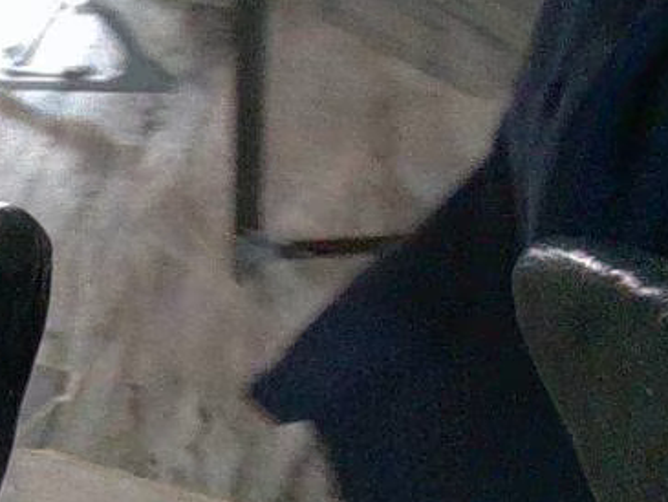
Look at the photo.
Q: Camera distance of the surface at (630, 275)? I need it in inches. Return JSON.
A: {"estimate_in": 3.3}
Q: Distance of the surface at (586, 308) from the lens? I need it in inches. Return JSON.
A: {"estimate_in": 3.6}
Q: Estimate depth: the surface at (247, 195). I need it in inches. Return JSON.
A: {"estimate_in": 34.4}
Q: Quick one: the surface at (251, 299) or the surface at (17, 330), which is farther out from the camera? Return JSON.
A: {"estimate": "surface at (251, 299)"}
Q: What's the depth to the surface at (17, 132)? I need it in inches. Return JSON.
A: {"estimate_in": 41.2}
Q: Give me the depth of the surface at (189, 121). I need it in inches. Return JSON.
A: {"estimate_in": 44.1}
